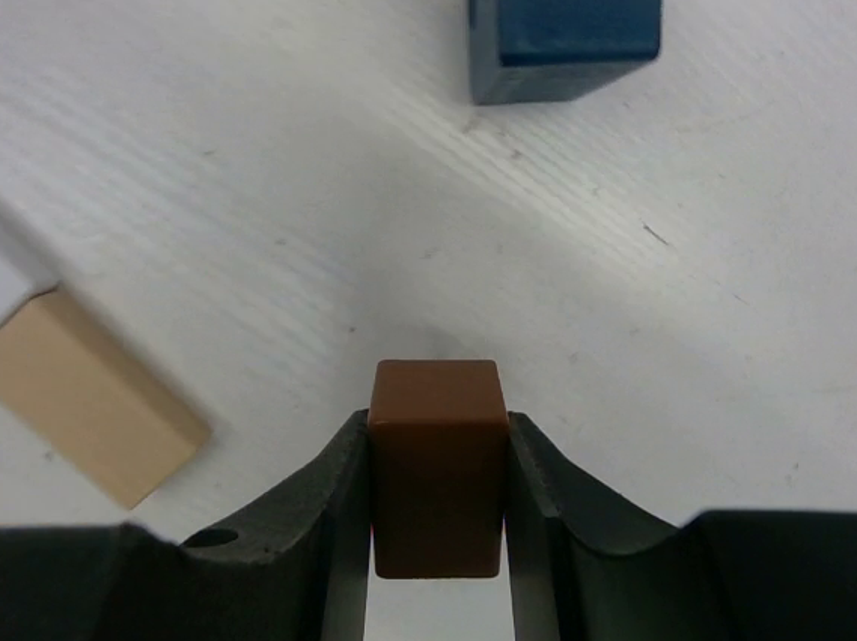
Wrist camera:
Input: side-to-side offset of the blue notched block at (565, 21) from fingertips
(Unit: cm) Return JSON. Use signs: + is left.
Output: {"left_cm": -2.1}
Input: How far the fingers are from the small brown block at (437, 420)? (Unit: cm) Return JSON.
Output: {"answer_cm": 2.7}
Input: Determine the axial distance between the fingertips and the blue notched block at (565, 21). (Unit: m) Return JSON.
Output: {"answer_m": 0.024}
